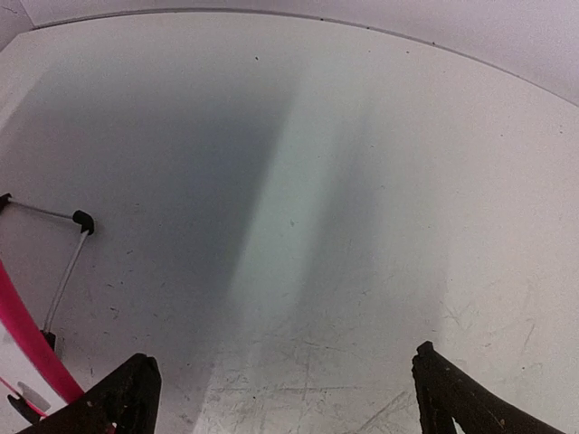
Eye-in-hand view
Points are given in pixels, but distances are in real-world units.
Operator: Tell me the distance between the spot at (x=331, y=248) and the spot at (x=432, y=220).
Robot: Roughly 3.2 in in a straight line.
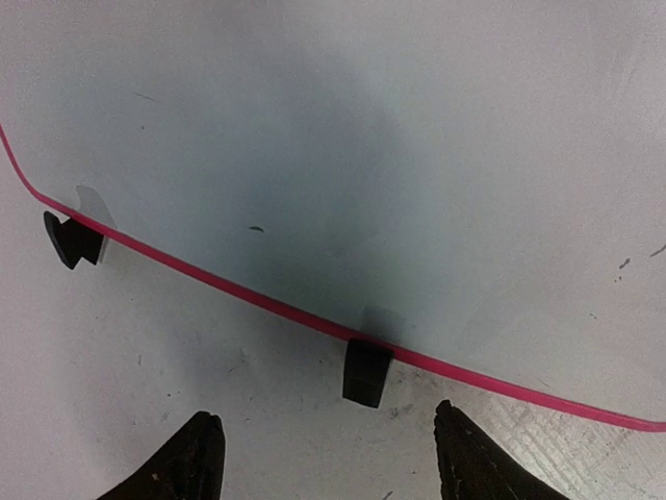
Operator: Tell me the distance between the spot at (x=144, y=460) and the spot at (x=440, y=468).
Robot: Roughly 5.8 in in a straight line.
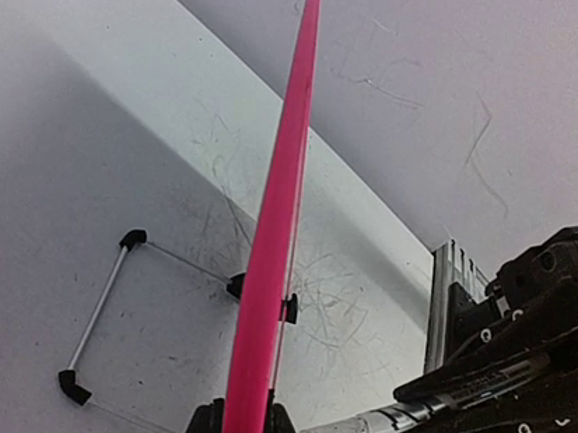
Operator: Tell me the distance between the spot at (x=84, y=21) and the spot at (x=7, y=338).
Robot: Roughly 15.7 in in a straight line.
